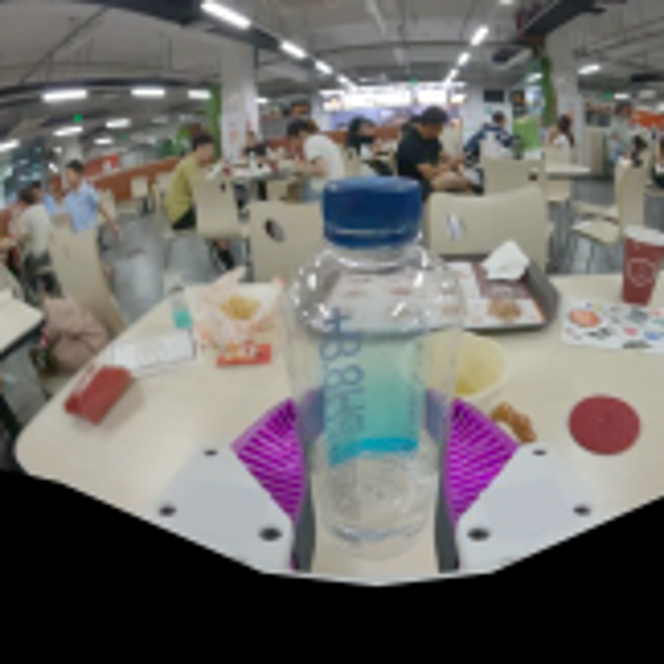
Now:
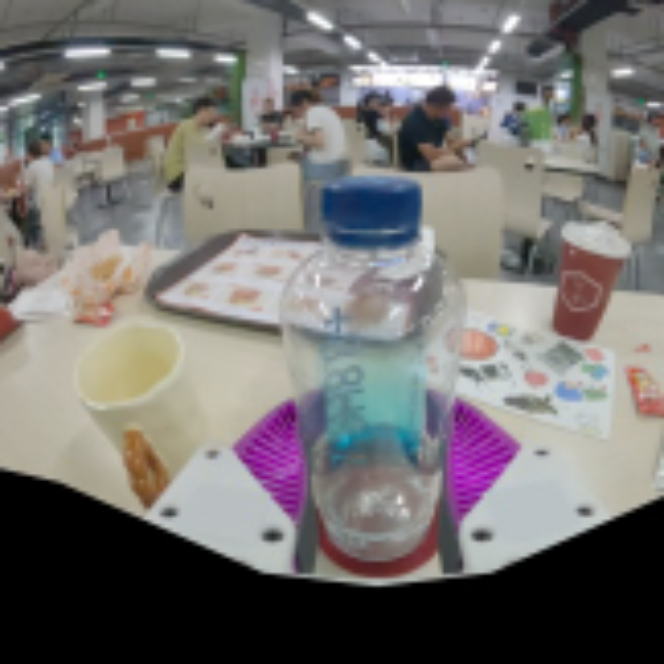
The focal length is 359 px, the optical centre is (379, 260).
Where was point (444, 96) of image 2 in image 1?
[437, 116]
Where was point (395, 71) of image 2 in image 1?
[363, 92]
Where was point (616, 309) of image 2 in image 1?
[662, 282]
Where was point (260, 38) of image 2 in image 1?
[233, 71]
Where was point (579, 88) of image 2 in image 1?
[550, 90]
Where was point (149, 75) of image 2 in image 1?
[124, 116]
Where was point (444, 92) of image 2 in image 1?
[437, 111]
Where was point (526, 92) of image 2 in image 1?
[494, 99]
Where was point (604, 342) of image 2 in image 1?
[658, 304]
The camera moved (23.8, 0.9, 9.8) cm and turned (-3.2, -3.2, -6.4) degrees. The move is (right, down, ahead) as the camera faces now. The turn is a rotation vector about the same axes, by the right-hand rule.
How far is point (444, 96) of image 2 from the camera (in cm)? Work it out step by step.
Match in image 1: (437, 116)
Lens distortion: too large to triangulate
Depth ~ 241.8 cm
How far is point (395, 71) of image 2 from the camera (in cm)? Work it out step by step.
Match in image 1: (363, 92)
Lens distortion: too large to triangulate
Depth ~ 690.5 cm
